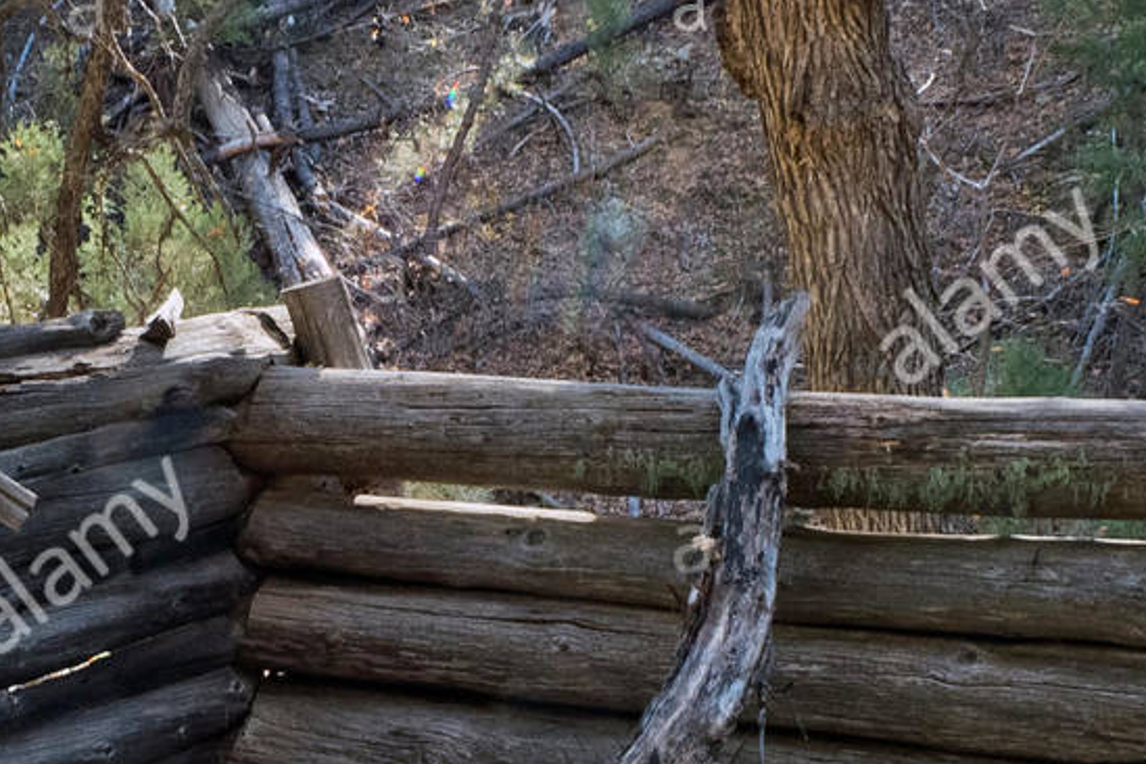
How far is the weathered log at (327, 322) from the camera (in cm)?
592.6
